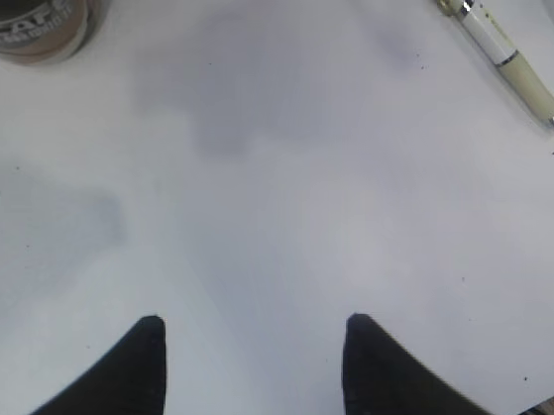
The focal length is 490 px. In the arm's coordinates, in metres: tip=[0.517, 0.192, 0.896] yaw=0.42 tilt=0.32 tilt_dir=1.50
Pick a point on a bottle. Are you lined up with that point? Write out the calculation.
Bottle: at (27, 32)
Where the gripper would land: (213, 265)
Gap right in the picture ≈ -0.071 m
Gap up in the picture ≈ 0.094 m
Picture right, in the arm's axes = (cos(yaw), sin(yaw)) = (cos(0.42), sin(0.42)) = (0.913, 0.408)
Picture up, in the arm's axes = (-sin(yaw), cos(yaw)) = (-0.408, 0.913)
Move = gap right · picture right + gap up · picture up = -0.071 · (0.913, 0.408) + 0.094 · (-0.408, 0.913) = (-0.103, 0.057) m
New position = tip + move = (0.517, 0.192) + (-0.103, 0.057) = (0.414, 0.249) m
Length of the move = √((-0.103)² + 0.057²) = 0.118 m
Lined up (within 0.02 m)? 0.118 ≥ 0.02, so no
